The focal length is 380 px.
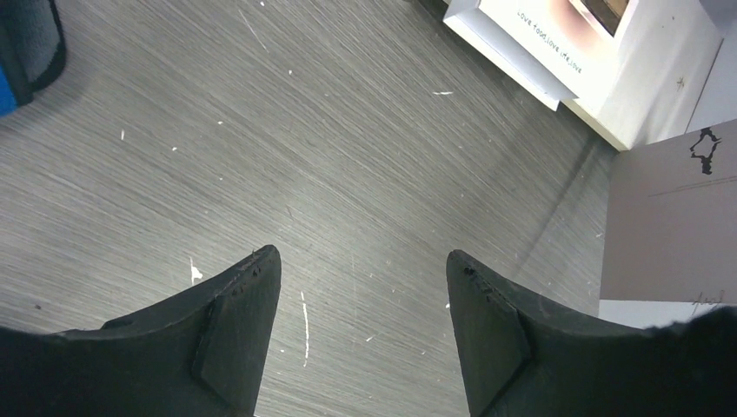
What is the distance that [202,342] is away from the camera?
79mm

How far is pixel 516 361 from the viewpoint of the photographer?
0.078 meters

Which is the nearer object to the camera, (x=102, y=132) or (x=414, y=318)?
(x=102, y=132)

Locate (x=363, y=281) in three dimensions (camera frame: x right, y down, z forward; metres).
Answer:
(-0.005, 0.073, 0.388)

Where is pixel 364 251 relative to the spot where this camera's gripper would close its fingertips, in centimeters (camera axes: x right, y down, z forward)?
(-0.1, 2.3, 23.3)

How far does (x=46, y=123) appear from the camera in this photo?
0.257 meters

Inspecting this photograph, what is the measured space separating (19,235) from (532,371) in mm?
335

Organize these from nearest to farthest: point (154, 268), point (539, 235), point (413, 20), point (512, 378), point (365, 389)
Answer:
point (512, 378)
point (154, 268)
point (413, 20)
point (365, 389)
point (539, 235)

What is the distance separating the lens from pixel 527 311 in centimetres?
8.3

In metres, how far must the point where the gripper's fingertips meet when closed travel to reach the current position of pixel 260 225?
0.205

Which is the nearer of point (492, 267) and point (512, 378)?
point (512, 378)

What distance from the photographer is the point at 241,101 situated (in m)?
0.308

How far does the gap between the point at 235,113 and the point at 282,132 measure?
0.137 ft

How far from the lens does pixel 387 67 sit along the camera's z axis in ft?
1.175

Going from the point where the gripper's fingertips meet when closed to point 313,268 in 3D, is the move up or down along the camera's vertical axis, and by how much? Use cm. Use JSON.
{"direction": "down", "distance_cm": 3.7}

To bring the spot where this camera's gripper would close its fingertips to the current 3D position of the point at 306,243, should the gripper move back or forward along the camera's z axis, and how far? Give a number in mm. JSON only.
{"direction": "forward", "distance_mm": 205}

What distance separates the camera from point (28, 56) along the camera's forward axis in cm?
22.3

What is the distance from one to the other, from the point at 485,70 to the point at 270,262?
1.190ft

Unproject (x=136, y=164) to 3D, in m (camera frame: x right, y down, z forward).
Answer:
(-0.176, -0.035, 0.284)

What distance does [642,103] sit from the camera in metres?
0.433

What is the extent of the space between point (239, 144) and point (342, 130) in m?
0.094

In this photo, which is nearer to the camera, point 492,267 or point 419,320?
point 419,320

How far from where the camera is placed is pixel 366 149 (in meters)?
0.364

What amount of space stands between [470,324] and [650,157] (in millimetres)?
482

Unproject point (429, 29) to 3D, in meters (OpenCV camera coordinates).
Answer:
(0.061, -0.180, 0.370)

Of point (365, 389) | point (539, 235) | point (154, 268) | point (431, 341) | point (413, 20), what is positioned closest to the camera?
point (154, 268)

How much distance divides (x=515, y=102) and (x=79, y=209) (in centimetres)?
43.4
